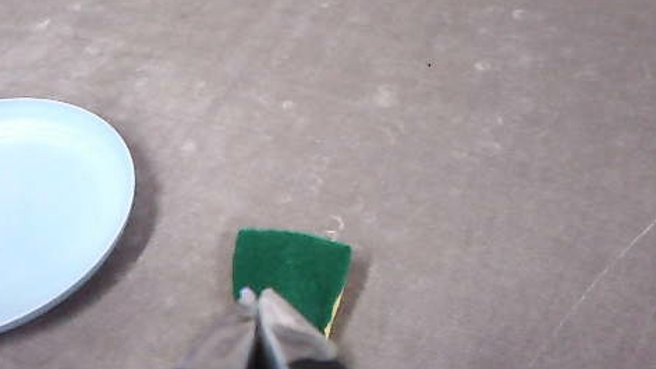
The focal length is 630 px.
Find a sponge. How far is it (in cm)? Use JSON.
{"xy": [290, 265], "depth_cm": 34.4}
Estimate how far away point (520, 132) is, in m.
0.45
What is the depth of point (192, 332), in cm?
36.0
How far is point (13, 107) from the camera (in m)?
0.46
